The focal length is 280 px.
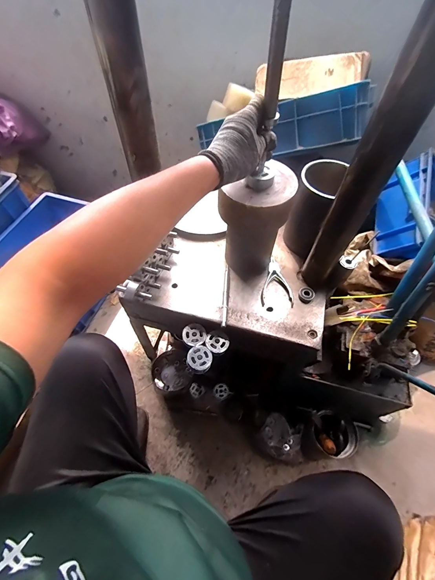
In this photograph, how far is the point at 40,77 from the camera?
3.581ft

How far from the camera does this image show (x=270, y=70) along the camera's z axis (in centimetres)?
38.2

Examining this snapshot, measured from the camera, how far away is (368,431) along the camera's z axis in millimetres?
896

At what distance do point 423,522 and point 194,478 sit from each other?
0.593m

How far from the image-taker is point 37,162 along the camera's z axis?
1.252 m

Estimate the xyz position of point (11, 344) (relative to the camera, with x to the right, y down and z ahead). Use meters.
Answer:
(-0.172, 0.045, 0.235)

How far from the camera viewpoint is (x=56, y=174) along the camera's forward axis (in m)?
1.308

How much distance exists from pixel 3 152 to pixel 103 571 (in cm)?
126.8

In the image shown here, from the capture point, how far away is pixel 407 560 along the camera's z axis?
2.145 ft

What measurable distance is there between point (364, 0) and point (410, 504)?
134.4 cm

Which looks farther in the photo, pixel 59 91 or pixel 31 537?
pixel 59 91

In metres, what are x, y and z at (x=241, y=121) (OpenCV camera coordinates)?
(0.034, -0.243, 0.404)

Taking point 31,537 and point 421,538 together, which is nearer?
point 31,537

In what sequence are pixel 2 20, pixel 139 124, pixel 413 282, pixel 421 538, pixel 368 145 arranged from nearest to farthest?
pixel 368 145 → pixel 139 124 → pixel 413 282 → pixel 421 538 → pixel 2 20

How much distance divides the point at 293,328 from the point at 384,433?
0.603 m

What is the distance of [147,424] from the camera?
0.894m

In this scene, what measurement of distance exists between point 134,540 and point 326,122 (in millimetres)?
841

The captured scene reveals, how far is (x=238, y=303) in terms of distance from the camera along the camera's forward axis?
0.634 metres

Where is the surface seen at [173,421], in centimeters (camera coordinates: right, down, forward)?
(-14.1, 42.4, 90.6)

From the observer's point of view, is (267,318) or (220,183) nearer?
(220,183)

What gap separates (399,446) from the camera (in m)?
0.885

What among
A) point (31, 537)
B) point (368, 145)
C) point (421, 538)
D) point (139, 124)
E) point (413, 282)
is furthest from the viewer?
point (421, 538)

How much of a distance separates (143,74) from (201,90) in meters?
0.667
